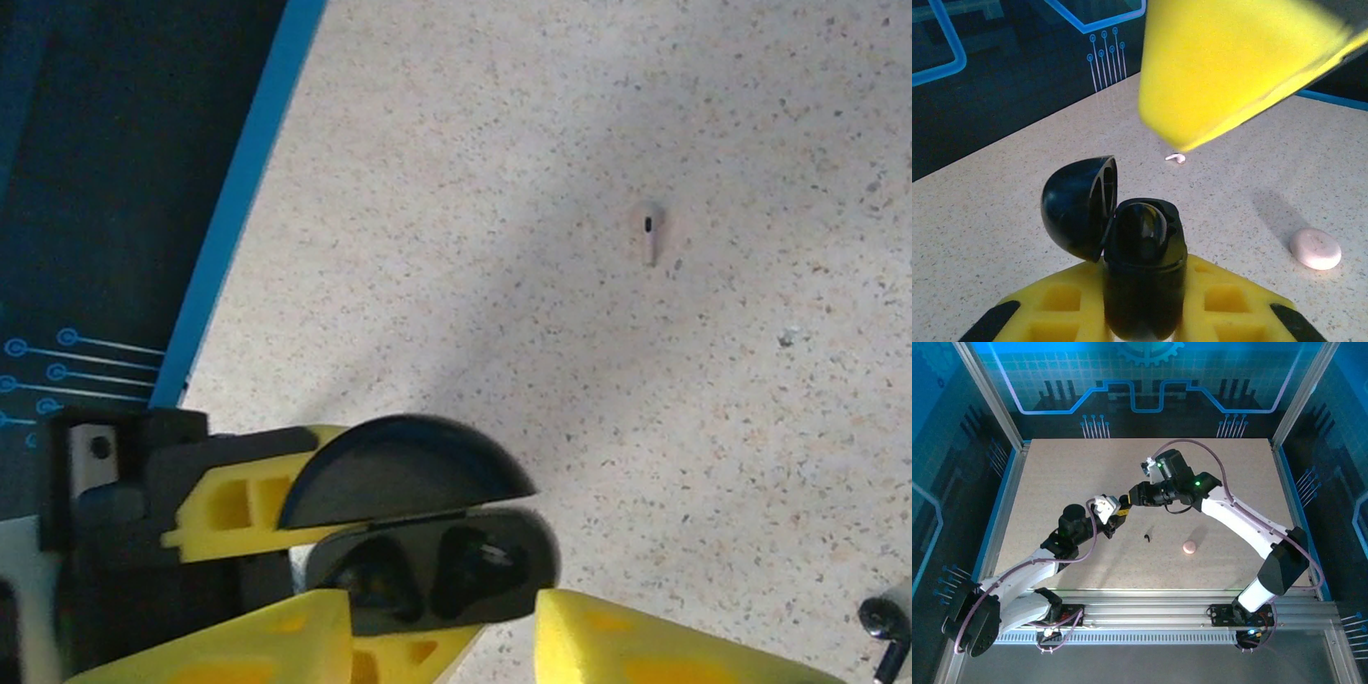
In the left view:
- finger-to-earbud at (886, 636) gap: 9.3 inches
